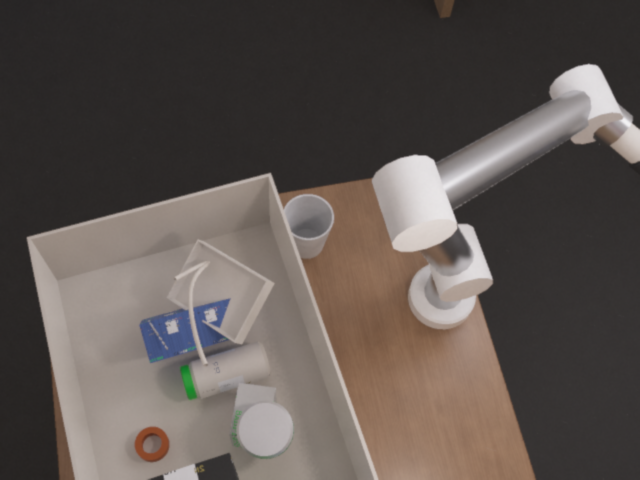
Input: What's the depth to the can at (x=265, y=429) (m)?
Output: 1.21 m
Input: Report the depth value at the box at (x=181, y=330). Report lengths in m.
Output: 1.30 m
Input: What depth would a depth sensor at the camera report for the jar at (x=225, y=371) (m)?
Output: 1.31 m
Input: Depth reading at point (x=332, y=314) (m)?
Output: 1.43 m
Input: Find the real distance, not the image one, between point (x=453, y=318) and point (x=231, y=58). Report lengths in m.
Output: 1.46 m
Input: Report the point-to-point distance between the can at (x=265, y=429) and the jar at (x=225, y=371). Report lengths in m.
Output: 0.14 m
